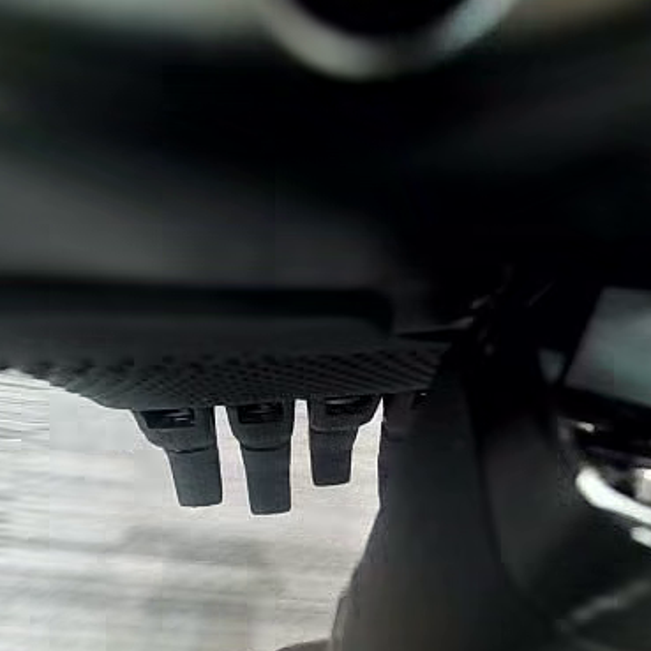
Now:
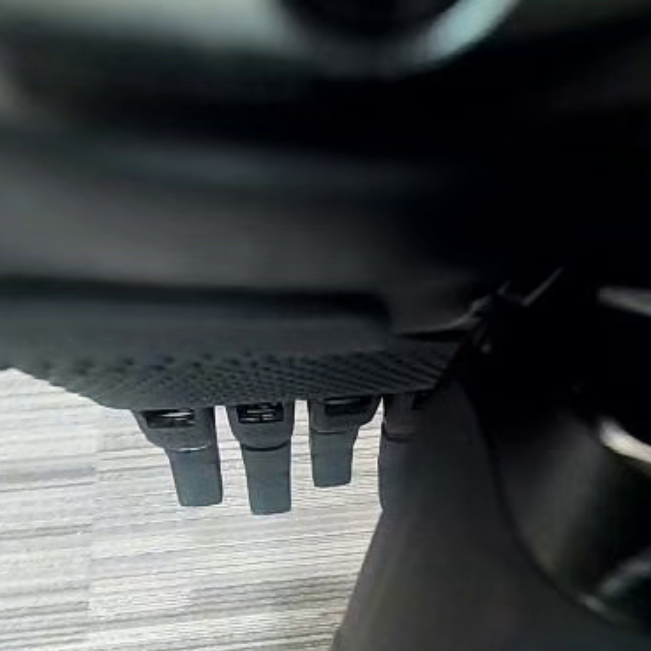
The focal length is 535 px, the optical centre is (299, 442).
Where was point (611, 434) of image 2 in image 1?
moved
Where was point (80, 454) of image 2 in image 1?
hidden
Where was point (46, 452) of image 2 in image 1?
out of view
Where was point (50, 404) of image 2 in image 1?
out of view
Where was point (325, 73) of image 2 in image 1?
on the gripper
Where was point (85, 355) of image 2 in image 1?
on the gripper
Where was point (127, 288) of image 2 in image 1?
on the gripper
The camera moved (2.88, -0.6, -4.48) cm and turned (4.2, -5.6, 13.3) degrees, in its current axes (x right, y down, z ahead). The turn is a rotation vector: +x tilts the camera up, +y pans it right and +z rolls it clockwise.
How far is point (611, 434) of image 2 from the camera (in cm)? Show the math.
In image 1: it moved, so can't triangulate
Depth: about 5.3 cm
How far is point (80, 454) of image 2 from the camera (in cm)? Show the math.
In image 1: hidden, so can't triangulate
Depth: about 72.5 cm
